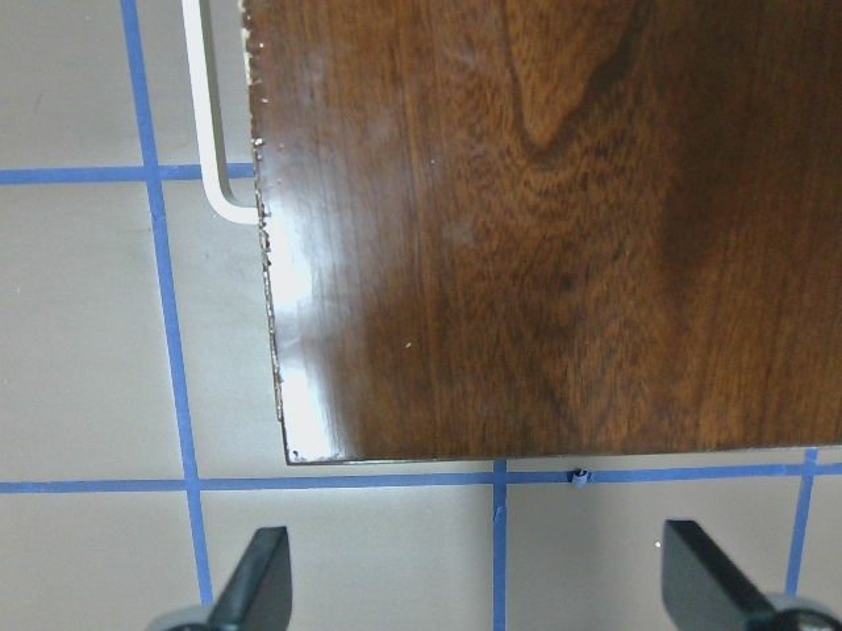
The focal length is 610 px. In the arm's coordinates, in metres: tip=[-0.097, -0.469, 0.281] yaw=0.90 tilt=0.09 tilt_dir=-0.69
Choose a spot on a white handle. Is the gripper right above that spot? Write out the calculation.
White handle: at (198, 25)
Going straight down, the gripper lands at: (458, 424)
Error right in the image ≈ -0.115 m
Error up in the image ≈ 0.167 m
Image right, in the arm's axes = (cos(yaw), sin(yaw)) = (cos(0.90), sin(0.90)) = (0.622, 0.783)
Image up, in the arm's axes = (-sin(yaw), cos(yaw)) = (-0.783, 0.622)
Move = error right · image right + error up · image up = -0.115 · (0.622, 0.783) + 0.167 · (-0.783, 0.622) = (-0.202, 0.014) m
Target = tip + move = (-0.097, -0.469) + (-0.202, 0.014) = (-0.299, -0.455) m
Distance to move = √((-0.202)² + 0.014²) = 0.202 m
Lined up (within 0.02 m)? 0.202 ≥ 0.02, so no
